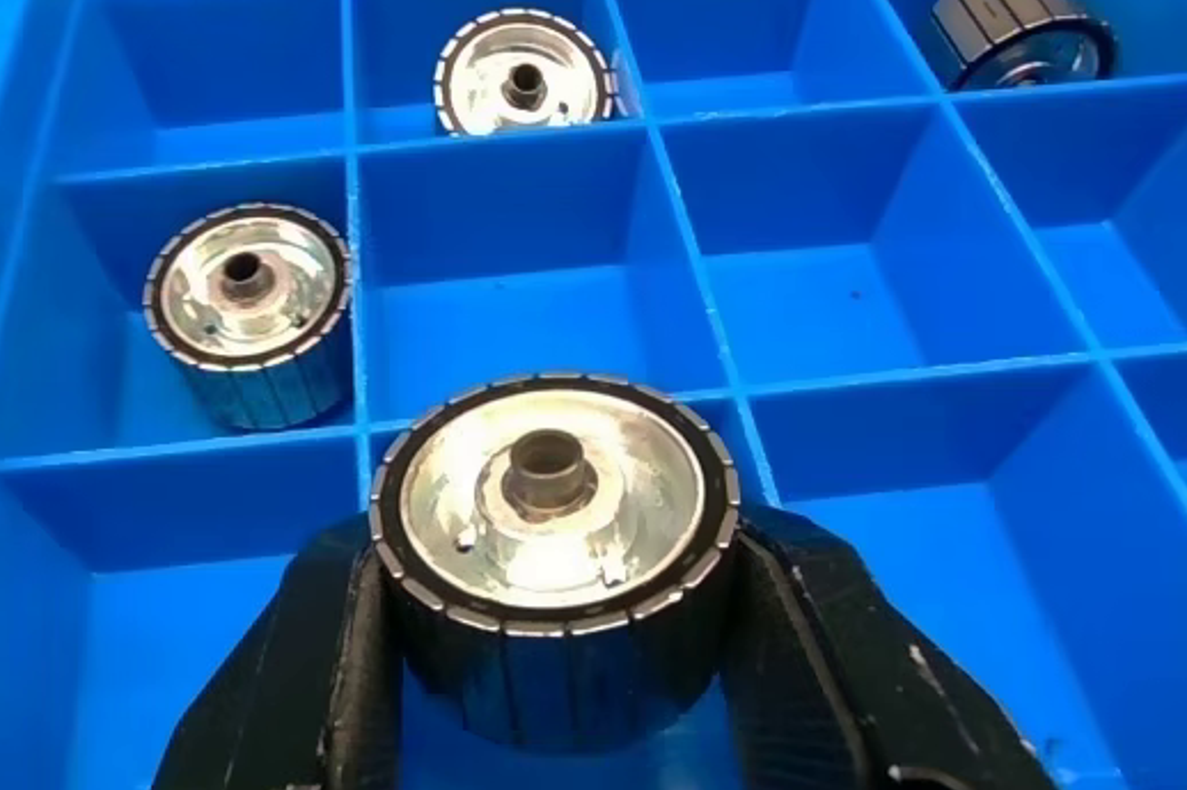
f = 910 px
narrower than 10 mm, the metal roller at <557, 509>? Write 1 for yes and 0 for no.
0
